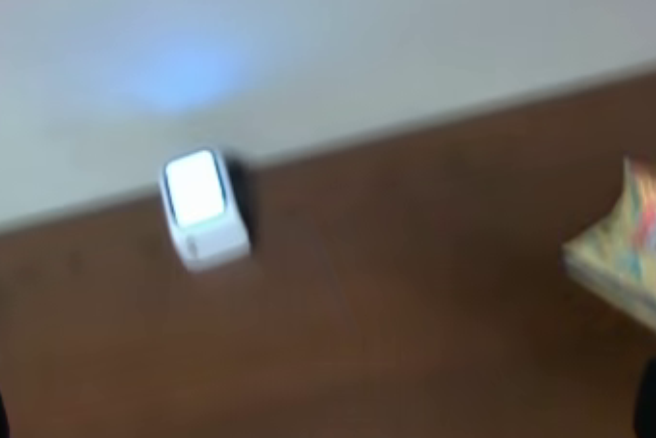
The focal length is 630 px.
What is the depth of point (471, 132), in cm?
84.4
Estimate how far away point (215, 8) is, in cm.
73.3
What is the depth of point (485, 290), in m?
0.681
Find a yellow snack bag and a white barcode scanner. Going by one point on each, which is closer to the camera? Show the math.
Yellow snack bag: at (651, 255), depth ≈ 60.1 cm
White barcode scanner: at (209, 234), depth ≈ 77.5 cm
Comparison: 60.1 < 77.5
Closer: yellow snack bag
